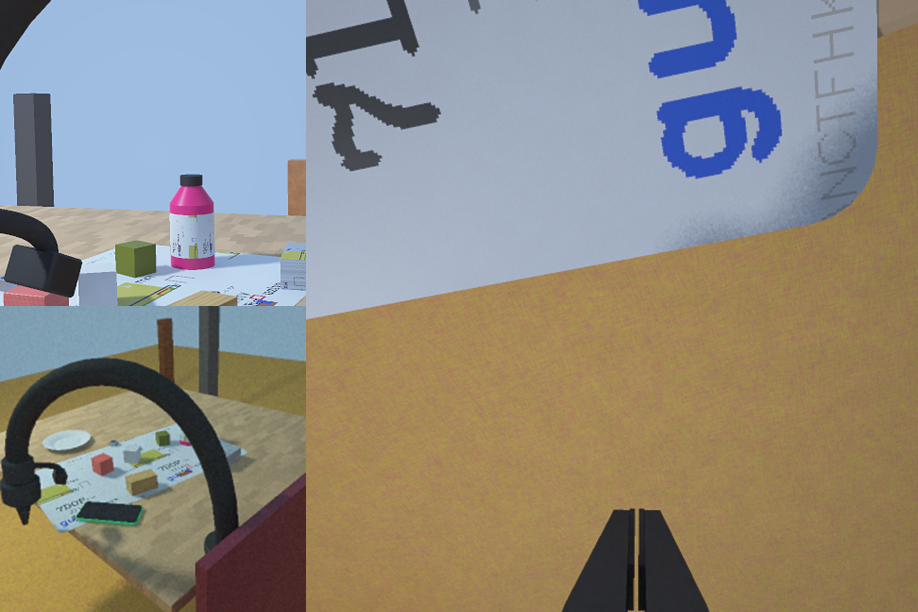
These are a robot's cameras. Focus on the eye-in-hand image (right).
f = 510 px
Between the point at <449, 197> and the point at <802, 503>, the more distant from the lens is the point at <802, 503>.
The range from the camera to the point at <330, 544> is 121.4 centimetres.
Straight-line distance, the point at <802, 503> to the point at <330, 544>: 108.5 centimetres.
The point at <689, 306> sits 94.3 centimetres from the camera.
